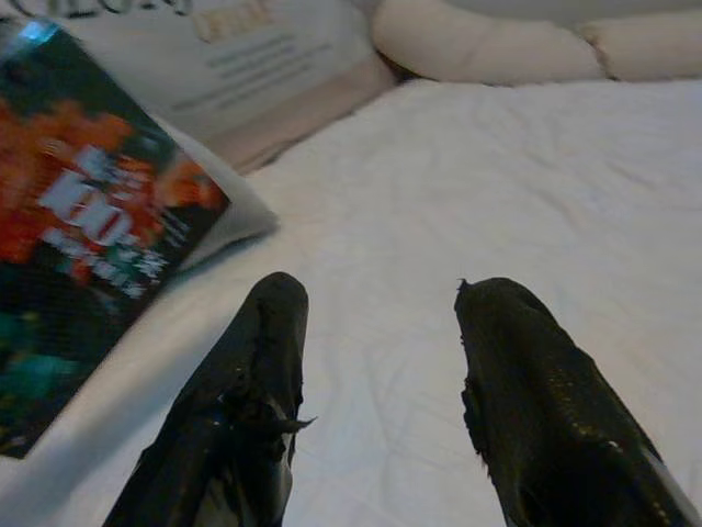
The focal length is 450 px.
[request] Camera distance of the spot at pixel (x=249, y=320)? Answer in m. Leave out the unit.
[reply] 0.079
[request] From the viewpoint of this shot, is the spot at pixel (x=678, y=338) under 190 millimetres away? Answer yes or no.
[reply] No.
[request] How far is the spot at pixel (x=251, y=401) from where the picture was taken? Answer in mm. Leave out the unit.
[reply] 64
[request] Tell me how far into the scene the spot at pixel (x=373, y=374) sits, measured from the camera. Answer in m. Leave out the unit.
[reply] 0.340
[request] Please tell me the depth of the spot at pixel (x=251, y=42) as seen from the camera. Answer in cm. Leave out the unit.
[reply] 75.3
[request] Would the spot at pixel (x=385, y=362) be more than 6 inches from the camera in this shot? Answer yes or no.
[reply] Yes.
